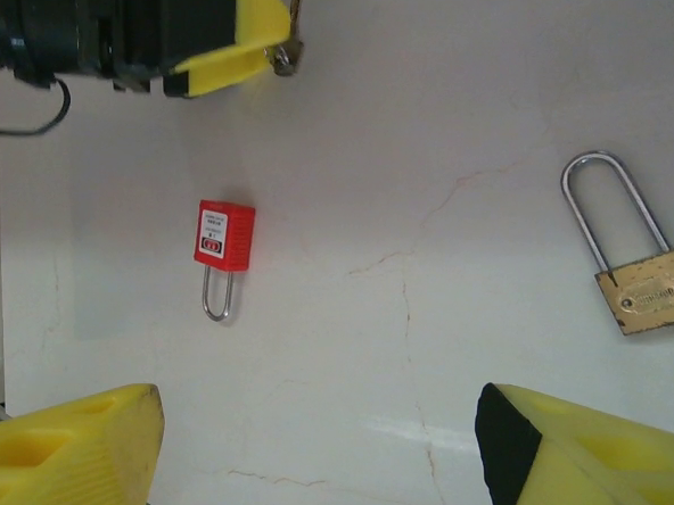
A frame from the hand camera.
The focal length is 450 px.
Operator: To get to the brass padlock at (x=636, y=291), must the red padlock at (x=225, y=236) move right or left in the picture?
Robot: right
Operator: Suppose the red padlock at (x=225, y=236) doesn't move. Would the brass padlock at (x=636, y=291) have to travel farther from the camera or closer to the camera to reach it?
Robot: farther
